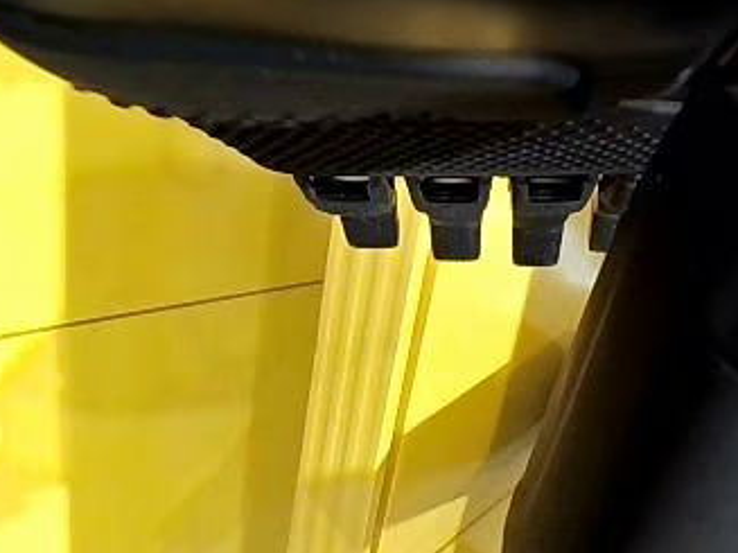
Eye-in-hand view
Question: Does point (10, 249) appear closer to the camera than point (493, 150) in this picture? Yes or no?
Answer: No

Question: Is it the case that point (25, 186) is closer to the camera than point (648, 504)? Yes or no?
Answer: No

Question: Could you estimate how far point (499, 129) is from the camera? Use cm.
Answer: Its depth is about 8.0 centimetres.

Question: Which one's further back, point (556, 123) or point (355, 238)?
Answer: That would be point (355, 238).

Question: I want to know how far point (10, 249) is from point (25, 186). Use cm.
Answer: 5.4 centimetres or so.

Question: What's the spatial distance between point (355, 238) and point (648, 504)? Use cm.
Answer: About 10.7 centimetres apart.

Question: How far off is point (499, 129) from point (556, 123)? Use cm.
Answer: They're about 1.0 centimetres apart.

